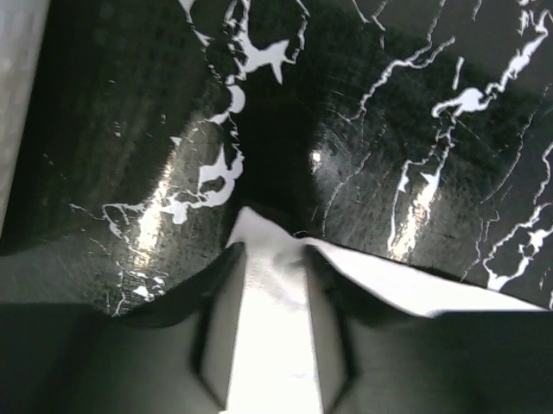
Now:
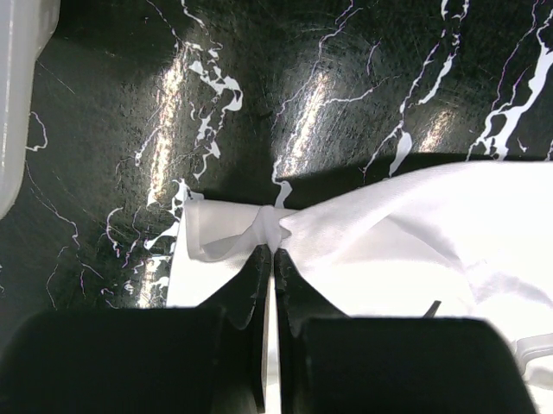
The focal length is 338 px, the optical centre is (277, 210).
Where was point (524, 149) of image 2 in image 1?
hidden
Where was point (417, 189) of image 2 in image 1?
hidden
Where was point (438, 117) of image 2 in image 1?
hidden
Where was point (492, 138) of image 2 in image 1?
hidden
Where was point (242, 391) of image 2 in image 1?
on the gripper
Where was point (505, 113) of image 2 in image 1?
hidden
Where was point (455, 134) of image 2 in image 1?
hidden
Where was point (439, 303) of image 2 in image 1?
out of view
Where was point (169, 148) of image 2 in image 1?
hidden
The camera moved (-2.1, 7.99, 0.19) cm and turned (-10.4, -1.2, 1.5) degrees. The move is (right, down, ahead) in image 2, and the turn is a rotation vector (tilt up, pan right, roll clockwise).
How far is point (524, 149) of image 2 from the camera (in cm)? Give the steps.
Match in image 1: hidden, so can't triangulate
Depth by eye ≈ 19.6 cm
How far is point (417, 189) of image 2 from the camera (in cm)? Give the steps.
Match in image 1: hidden, so can't triangulate
Depth by eye ≈ 21.0 cm
